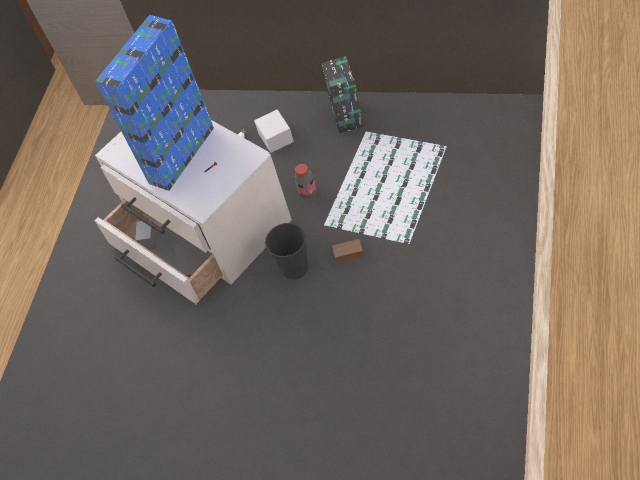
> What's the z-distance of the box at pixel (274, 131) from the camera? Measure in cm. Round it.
221 cm
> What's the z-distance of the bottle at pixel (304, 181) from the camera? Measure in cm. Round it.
209 cm
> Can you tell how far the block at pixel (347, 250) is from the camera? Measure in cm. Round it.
201 cm
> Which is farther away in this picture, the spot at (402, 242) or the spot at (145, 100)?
The spot at (402, 242)
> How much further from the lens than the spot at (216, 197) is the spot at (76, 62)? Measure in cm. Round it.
143 cm
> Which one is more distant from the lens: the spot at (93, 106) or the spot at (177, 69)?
The spot at (93, 106)
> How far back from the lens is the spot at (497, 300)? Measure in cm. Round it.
190 cm
